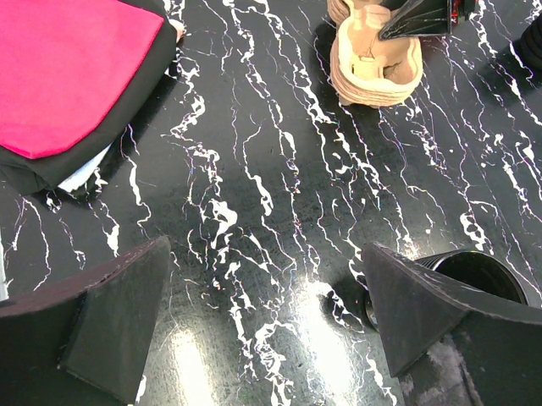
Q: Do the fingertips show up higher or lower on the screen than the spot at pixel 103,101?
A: Lower
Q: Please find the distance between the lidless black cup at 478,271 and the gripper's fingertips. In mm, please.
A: 220
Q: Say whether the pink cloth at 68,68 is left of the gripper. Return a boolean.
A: True
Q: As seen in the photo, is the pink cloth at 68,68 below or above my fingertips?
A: Above
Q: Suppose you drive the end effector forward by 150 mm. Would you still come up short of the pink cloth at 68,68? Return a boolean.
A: True
